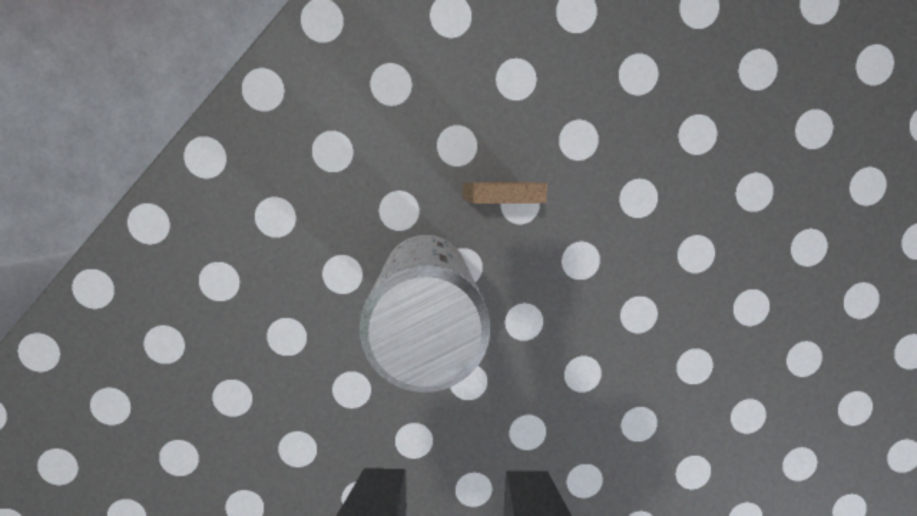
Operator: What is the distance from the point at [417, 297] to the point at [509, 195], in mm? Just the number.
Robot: 81
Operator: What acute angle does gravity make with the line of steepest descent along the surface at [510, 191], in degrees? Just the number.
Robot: 88
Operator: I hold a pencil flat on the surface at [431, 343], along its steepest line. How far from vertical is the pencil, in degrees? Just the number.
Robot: 90
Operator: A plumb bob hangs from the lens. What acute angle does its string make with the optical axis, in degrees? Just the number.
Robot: 9
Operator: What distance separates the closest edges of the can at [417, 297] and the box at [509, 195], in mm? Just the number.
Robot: 28
